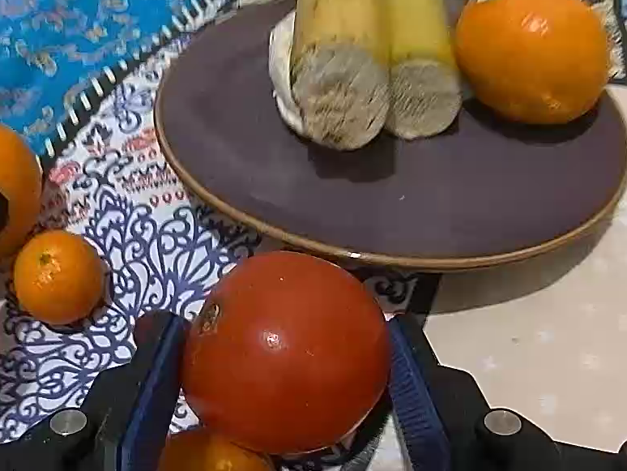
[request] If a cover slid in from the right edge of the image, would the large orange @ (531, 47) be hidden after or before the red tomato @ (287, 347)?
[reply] Before.
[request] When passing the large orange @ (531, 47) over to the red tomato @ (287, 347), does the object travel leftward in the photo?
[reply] Yes.
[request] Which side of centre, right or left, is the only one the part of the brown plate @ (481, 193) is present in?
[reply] Right.
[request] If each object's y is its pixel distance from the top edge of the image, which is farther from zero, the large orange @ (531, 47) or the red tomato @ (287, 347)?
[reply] The red tomato.
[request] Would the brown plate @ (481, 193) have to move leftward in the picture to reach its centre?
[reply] Yes.
